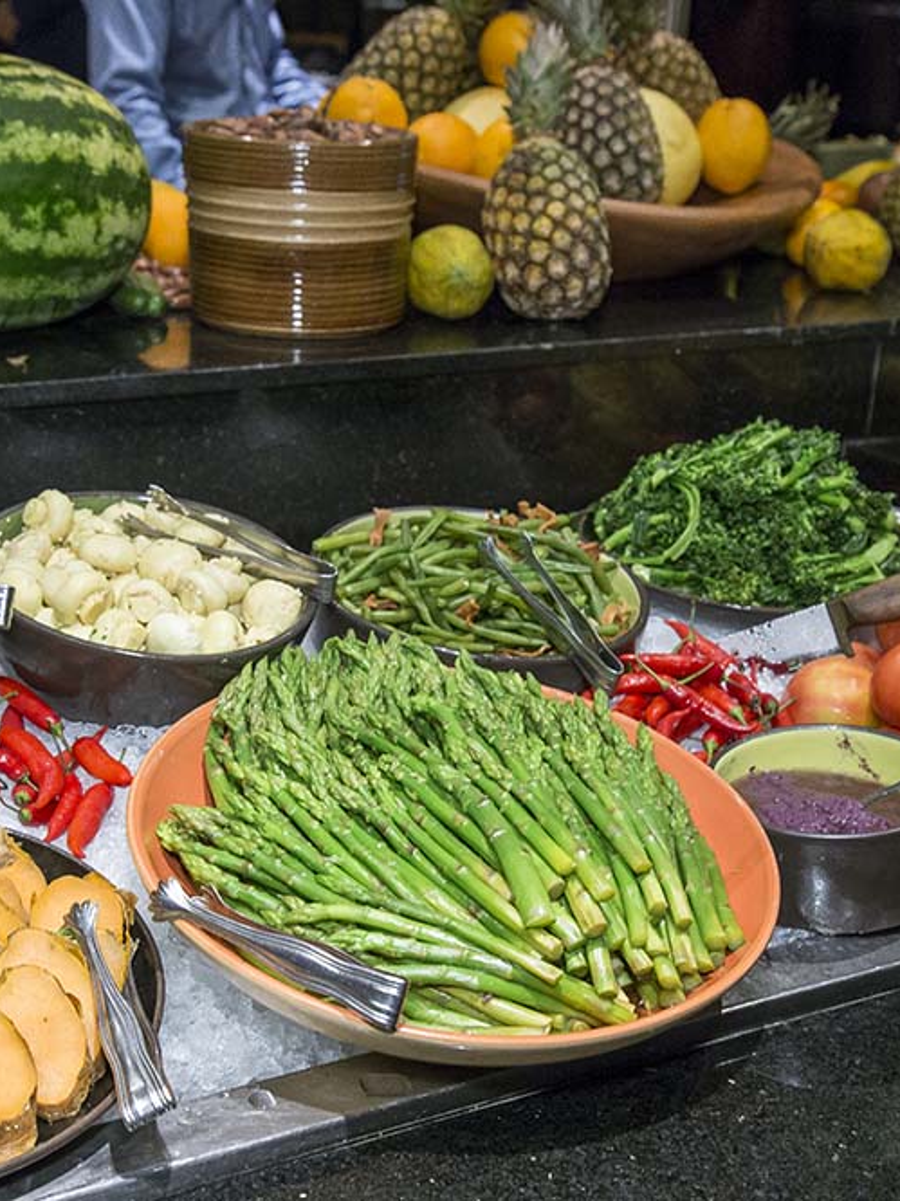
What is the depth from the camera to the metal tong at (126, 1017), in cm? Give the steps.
Edge pixels: (80, 901), (152, 1121)
Physical size across the view: about 21.2 cm
Apparent size = sqrt((152 - 80)^2 + (1121 - 901)^2) = 231 px
Focal length: about 1500 px
Distance from the camera = focal length * physical size / apparent size = 1500 * 21.2 / 231 = 137.7 cm
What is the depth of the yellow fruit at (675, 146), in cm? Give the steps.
Edge pixels: (661, 92), (681, 205)
Physical size across the view: about 25.6 cm
Apparent size = sqrt((681 - 661)^2 + (205 - 92)^2) = 115 px
Distance from the camera = focal length * physical size / apparent size = 1500 * 25.6 / 115 = 333.9 cm
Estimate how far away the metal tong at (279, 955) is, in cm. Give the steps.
Edge pixels: (154, 889), (402, 1014)
Physical size across the view: about 26.5 cm
Apparent size = sqrt((402 - 154)^2 + (1014 - 889)^2) = 278 px
Distance from the camera = focal length * physical size / apparent size = 1500 * 26.5 / 278 = 143.0 cm
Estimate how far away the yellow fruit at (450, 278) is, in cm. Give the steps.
Edge pixels: (450, 224), (450, 320)
Physical size across the view: about 19.2 cm
Apparent size = 320 - 224 = 96 px
Distance from the camera = focal length * physical size / apparent size = 1500 * 19.2 / 96 = 300.0 cm
